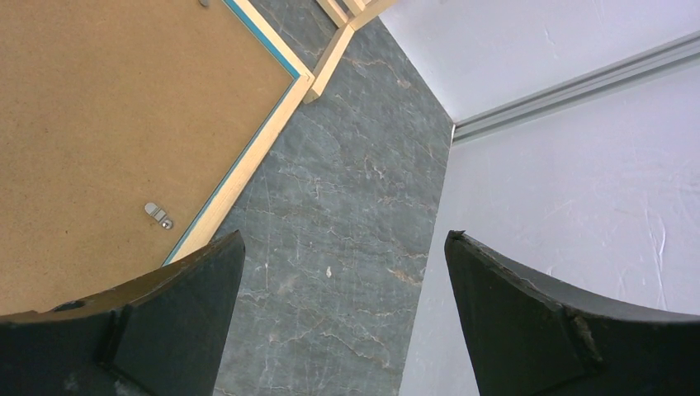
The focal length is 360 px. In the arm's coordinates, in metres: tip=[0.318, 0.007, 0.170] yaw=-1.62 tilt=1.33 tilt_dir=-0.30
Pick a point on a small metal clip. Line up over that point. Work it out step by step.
Small metal clip: at (153, 210)
Going straight down, the gripper lands at: (189, 273)
Error right in the picture ≈ -0.031 m
Error up in the picture ≈ 0.041 m
Picture right, in the arm's axes = (cos(yaw), sin(yaw)) = (cos(-1.62), sin(-1.62)) = (-0.049, -0.999)
Picture up, in the arm's axes = (-sin(yaw), cos(yaw)) = (0.999, -0.049)
Move = error right × picture right + error up × picture up = -0.031 × (-0.049, -0.999) + 0.041 × (0.999, -0.049) = (0.042, 0.029) m
Target = tip + move = (0.318, 0.007) + (0.042, 0.029) = (0.360, 0.036) m
Distance to move = √(0.042² + 0.029²) = 0.051 m
Already lined up (within 0.02 m)? 0.051 ≥ 0.02, so no
